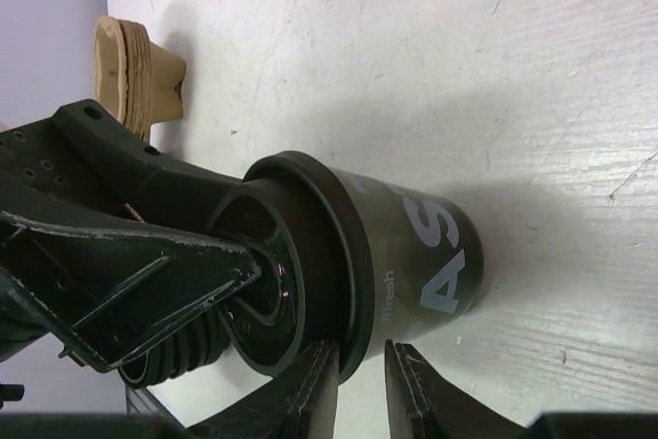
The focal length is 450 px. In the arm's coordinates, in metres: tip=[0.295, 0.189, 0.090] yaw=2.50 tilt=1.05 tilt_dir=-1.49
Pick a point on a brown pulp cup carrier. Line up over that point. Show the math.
Brown pulp cup carrier: at (138, 74)
Going straight down, the gripper lands at: (357, 328)
Gap right in the image: about -0.360 m
Gap up in the image: about 0.158 m
Image right, in the arm's axes = (cos(yaw), sin(yaw)) = (cos(2.50), sin(2.50)) = (-0.801, 0.598)
Image up, in the arm's axes = (-sin(yaw), cos(yaw)) = (-0.598, -0.801)
Move = gap right * image right + gap up * image up = -0.360 * (-0.801, 0.598) + 0.158 * (-0.598, -0.801) = (0.194, -0.342) m
Goal = tip + move = (0.295, 0.189) + (0.194, -0.342) = (0.489, -0.153) m
Length of the move = sqrt(0.194^2 + (-0.342)^2) = 0.393 m
Lined up before moving (within 0.02 m)? 0.393 >= 0.02, so no
